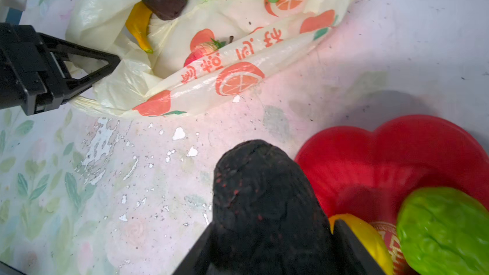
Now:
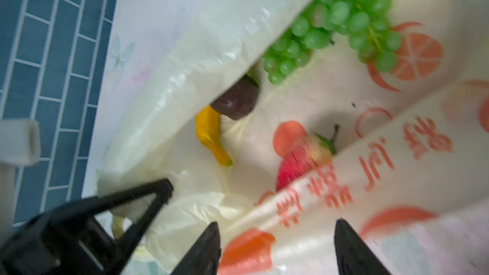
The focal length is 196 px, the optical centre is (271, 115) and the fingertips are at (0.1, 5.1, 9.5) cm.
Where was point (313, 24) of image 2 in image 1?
out of view
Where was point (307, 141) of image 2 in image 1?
[209, 42]
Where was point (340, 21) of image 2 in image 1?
out of view
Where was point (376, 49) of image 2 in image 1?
out of view
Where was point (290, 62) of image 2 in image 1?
out of view
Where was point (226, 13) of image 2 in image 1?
out of view
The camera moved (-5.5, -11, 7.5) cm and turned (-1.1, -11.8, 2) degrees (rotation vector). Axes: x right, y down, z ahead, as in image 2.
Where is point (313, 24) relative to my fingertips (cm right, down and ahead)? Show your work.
Match in image 1: out of view, so can't triangulate
Estimated depth ≈ 19.0 cm
Right of the camera ≈ 4.0 cm
Down from the camera ≈ -8.2 cm
From the fingertips = (right, down, depth) − fingertips = (4.0, -8.2, 19.0) − (0.1, 5.1, 9.5) = (3.9, -13.3, 9.5) cm
Is that point where the fingertips would close? no
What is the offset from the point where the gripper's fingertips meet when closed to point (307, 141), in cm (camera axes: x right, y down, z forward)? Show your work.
Match in image 1: (209, 42)
Lens distortion: small, but non-square pixels can throw off triangulation
Estimated depth ≈ 17.6 cm
Right of the camera = (x − centre x) × depth ÷ focal length = (307 − 271) × 17.6 ÷ 196 = 3.2 cm
Down from the camera = (y − centre y) × depth ÷ focal length = (141 − 115) × 17.6 ÷ 196 = 2.3 cm
From the fingertips = (right, down, depth) − fingertips = (3.2, 2.3, 17.6) − (0.1, 5.1, 9.5) = (3.1, -2.8, 8.1) cm
Is that point where the fingertips would close? no
